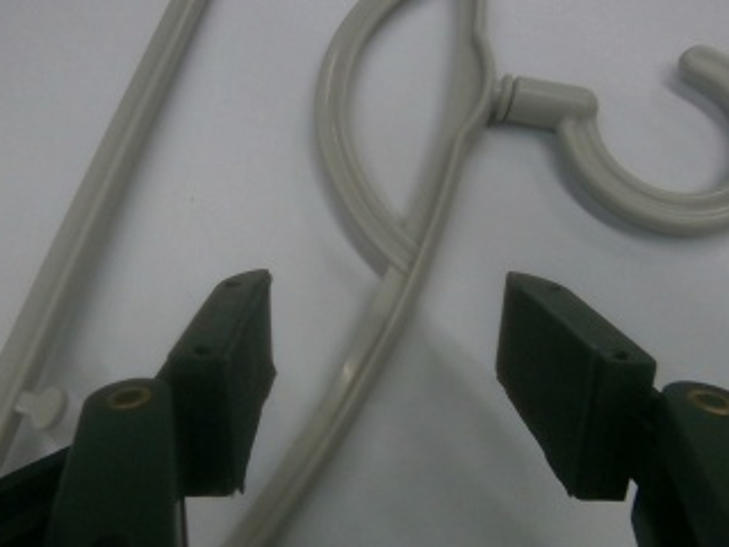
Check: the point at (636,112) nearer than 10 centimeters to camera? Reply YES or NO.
NO
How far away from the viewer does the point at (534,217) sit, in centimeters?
14.3 centimeters
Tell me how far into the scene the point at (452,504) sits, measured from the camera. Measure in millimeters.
118 millimeters
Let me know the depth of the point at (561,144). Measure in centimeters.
14.6 centimeters
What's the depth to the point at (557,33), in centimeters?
16.4 centimeters
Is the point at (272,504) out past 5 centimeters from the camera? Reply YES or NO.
YES
